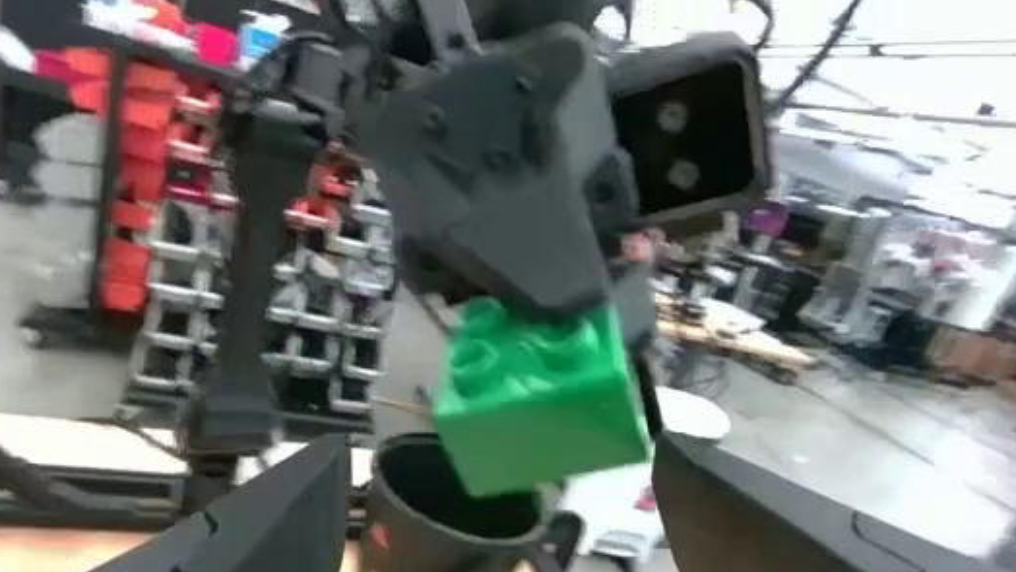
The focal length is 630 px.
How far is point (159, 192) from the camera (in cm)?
210.8
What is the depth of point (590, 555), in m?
2.292
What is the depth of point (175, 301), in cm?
212.9
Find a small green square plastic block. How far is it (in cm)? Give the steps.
Pixel: (539, 421)
Edges: (432, 410), (629, 365)
Apparent size = √((629 − 432)² + (410 − 365)²) = 202 px
Physical size ≈ 3.2 cm
Depth = focal length × physical size / apparent size = 630 × 3.2 / 202 = 10.0 cm
